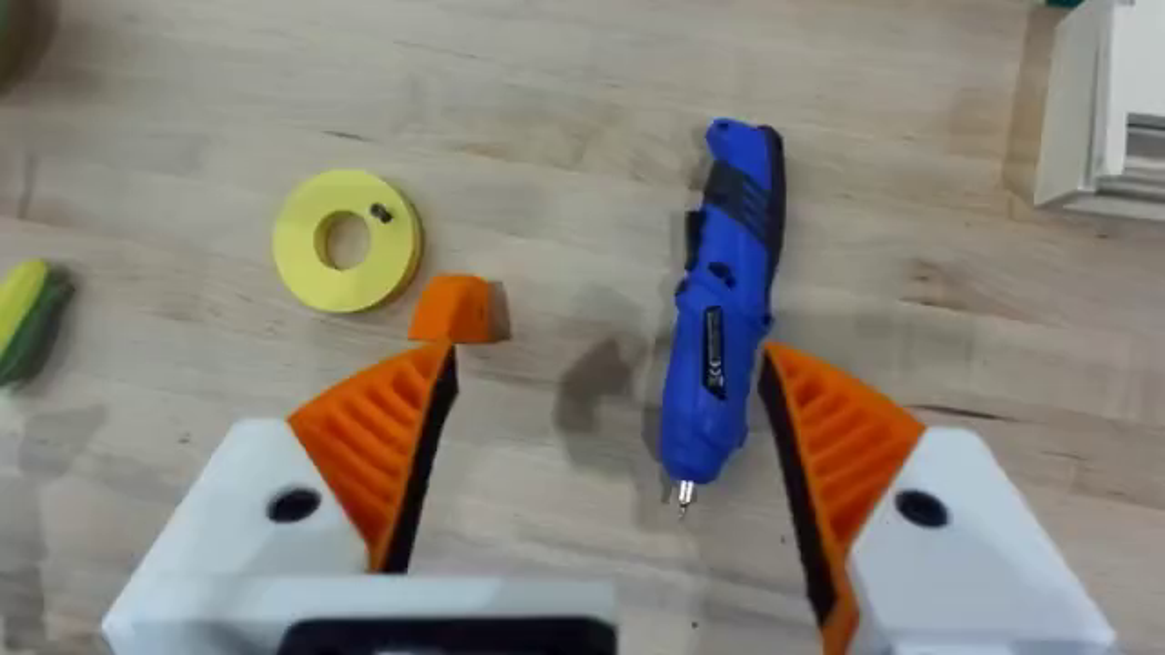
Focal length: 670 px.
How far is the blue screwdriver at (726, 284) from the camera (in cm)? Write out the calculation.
Actual size: about 19.8 cm
Edges: (699, 483), (749, 126)
Apparent size = sqrt((749 - 699)^2 + (483 - 126)^2) = 360 px
Depth = focal length * actual size / apparent size = 670 * 19.8 / 360 = 36.9 cm
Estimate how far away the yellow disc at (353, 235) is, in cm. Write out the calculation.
Actual size: about 9.2 cm
Edges: (279, 273), (411, 207)
Apparent size = sqrt((411 - 279)^2 + (273 - 207)^2) = 148 px
Depth = focal length * actual size / apparent size = 670 * 9.2 / 148 = 41.6 cm
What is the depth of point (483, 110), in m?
0.421
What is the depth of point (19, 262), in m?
0.421
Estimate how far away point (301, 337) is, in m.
0.422
